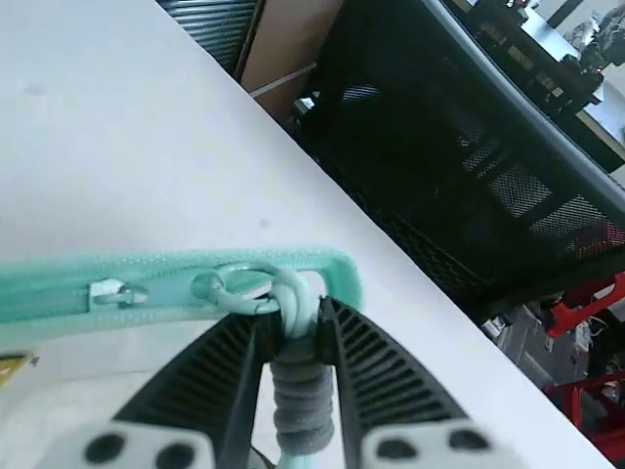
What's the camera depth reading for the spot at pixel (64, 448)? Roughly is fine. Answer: 7 centimetres
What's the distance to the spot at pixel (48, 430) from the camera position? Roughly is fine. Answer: 25 centimetres
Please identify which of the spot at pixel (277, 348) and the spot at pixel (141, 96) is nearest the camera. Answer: The spot at pixel (277, 348)
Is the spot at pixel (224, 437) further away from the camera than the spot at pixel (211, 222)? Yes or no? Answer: No
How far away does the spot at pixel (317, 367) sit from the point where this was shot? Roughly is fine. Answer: 13 centimetres
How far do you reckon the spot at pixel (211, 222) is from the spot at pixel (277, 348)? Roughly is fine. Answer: 27 centimetres
